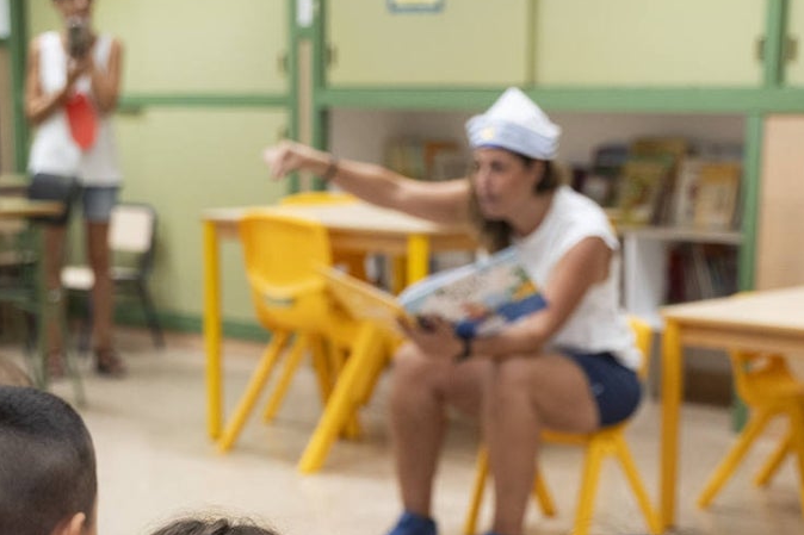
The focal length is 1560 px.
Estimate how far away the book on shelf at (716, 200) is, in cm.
582.0
